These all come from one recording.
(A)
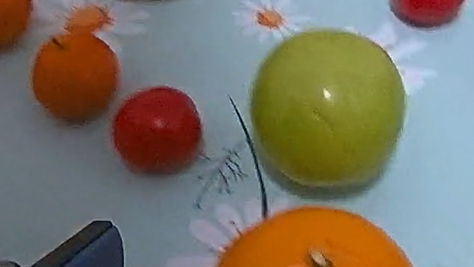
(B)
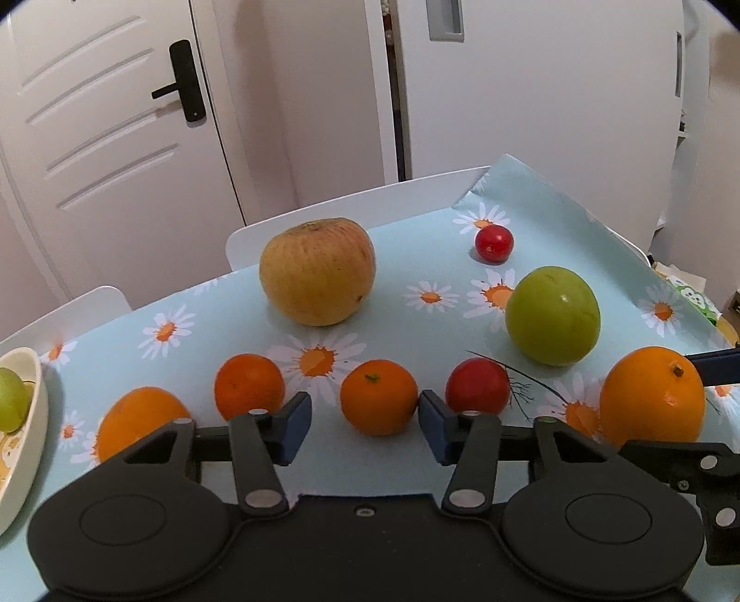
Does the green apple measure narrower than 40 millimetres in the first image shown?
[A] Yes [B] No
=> B
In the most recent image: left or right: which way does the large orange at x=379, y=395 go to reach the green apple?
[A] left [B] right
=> B
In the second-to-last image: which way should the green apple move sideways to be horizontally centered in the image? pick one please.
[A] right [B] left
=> B
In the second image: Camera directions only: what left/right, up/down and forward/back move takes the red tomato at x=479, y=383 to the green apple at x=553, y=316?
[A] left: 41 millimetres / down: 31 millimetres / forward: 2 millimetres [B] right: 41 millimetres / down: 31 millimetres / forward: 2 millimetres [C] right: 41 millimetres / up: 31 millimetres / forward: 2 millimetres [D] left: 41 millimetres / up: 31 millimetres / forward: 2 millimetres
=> C
